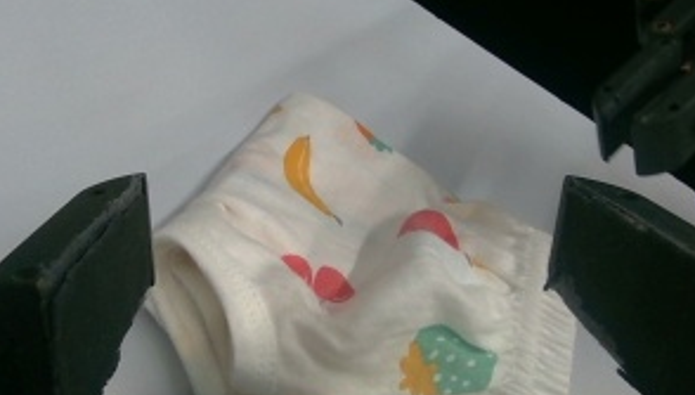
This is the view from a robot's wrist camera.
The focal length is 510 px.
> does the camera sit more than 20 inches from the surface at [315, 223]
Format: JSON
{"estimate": false}
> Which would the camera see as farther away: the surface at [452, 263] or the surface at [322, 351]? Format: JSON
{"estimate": "surface at [452, 263]"}
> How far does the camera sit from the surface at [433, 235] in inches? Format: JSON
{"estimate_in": 7.0}
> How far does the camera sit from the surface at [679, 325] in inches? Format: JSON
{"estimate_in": 2.9}
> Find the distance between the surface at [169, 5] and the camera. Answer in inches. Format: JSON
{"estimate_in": 10.5}
